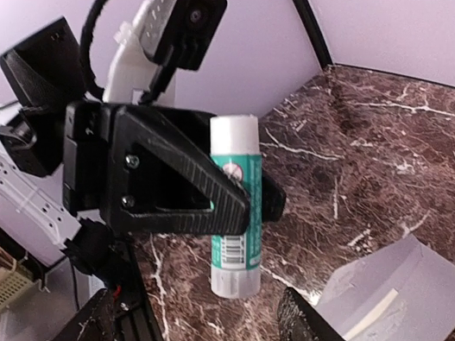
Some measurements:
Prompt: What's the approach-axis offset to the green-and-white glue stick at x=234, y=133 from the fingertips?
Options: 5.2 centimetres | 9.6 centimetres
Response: 5.2 centimetres

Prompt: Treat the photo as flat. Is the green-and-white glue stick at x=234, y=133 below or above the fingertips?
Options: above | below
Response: above

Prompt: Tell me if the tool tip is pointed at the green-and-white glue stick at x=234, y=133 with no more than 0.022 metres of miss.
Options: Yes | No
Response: No

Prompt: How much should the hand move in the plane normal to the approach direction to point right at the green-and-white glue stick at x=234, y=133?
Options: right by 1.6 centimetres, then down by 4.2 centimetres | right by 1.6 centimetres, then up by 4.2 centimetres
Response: right by 1.6 centimetres, then up by 4.2 centimetres

